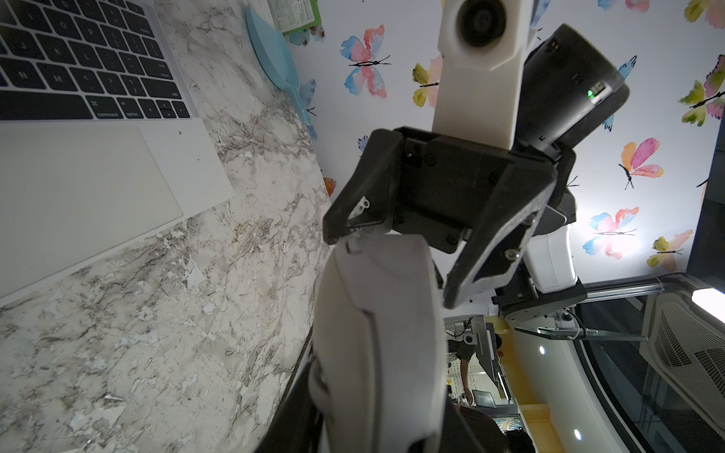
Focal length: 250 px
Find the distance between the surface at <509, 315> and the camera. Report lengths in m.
0.417 m
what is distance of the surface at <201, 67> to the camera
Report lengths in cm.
33.6 cm
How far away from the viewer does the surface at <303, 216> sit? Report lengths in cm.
55.3 cm
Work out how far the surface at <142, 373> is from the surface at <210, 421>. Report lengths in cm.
9.3 cm
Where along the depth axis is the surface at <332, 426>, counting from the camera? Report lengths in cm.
6.2 cm
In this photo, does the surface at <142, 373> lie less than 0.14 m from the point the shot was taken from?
No
